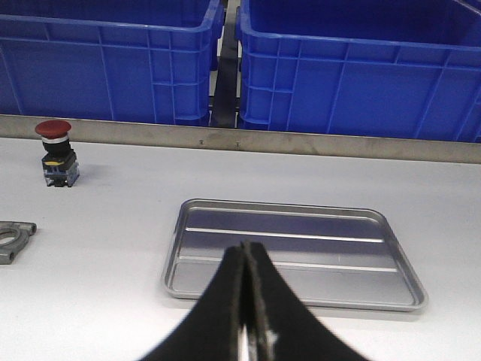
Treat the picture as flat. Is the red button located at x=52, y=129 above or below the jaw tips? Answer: above
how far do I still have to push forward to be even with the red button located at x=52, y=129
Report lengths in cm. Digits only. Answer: 32.4
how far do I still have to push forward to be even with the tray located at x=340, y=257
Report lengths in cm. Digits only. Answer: 22.7
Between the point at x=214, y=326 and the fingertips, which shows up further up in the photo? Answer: the fingertips
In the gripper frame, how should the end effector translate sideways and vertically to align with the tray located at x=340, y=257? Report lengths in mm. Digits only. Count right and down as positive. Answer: 99, 143
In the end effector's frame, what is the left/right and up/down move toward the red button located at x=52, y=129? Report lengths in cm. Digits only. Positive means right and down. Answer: -22.1, 3.5
